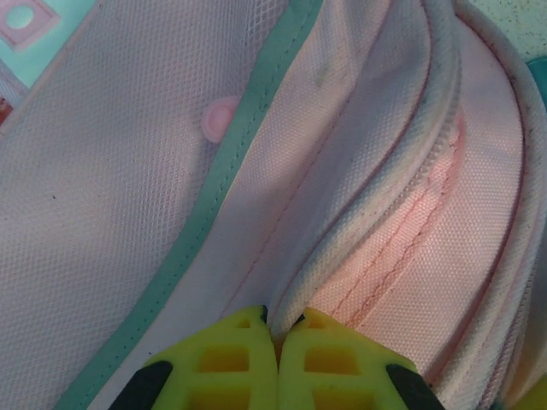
Camera distance of the surface at (189,371)?
[1] 26.0 cm
[2] 12.5 cm
[3] 6.0 cm
[4] 2.9 cm
3

What depth would a depth sensor at the camera report for the surface at (26,394)?
[1] 22.0 cm
[2] 5.2 cm
[3] 2.6 cm
[4] 10.7 cm
4

hey which is further back, the surface at (220,45) or the surface at (463,395)
[1] the surface at (220,45)
[2] the surface at (463,395)
1

At what distance from the camera does the surface at (341,170) appear?
[1] 44.7 cm
[2] 14.3 cm
[3] 8.1 cm
[4] 25.3 cm
3

Which one is more distant from the lens: the surface at (198,301) or the surface at (401,171)?
[1] the surface at (198,301)
[2] the surface at (401,171)
1

If you measured straight from the surface at (463,395) to the surface at (189,371) with a ruler, what would you get?
[1] 3.3 cm
[2] 7.4 cm
[3] 4.9 cm
[4] 2.2 cm
2

